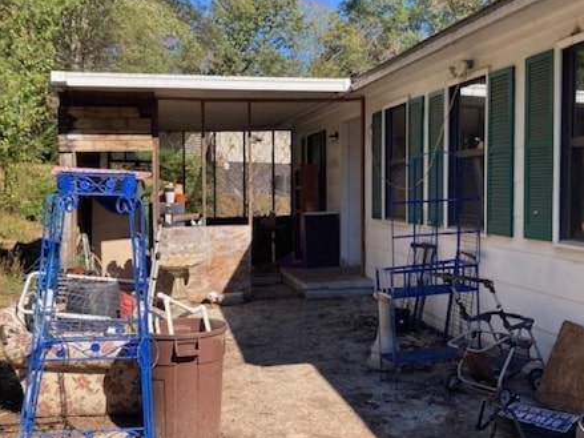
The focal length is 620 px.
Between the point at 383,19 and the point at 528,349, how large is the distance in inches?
1036

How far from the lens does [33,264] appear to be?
8124mm

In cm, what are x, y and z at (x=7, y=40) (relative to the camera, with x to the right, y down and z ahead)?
(-287, -180, 633)

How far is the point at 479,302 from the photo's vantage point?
5.40 m

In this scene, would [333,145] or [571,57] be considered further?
[333,145]

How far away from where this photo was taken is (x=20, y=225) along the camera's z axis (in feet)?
33.7

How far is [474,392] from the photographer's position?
4461mm

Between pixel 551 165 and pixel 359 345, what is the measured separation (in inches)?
97.6

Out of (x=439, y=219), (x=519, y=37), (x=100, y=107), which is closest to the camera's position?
(x=519, y=37)

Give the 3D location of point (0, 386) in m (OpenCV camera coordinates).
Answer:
(-2.01, 1.16, 4.39)

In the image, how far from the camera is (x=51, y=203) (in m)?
3.06

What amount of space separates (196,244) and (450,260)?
11.3 feet

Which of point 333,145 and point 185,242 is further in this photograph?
point 333,145

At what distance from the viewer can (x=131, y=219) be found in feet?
9.64

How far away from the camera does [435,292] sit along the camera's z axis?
503cm

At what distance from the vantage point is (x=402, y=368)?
5.11 metres

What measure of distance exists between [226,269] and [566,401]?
194 inches

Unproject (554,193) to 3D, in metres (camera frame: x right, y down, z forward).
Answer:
(1.84, -0.18, 4.26)

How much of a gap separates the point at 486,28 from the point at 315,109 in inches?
236

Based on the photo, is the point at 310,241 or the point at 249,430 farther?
the point at 310,241

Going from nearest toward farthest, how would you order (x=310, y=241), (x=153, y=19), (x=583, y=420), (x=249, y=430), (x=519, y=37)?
1. (x=583, y=420)
2. (x=249, y=430)
3. (x=519, y=37)
4. (x=310, y=241)
5. (x=153, y=19)

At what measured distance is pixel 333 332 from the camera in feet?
20.8

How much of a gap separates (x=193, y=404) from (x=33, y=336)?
37.6 inches
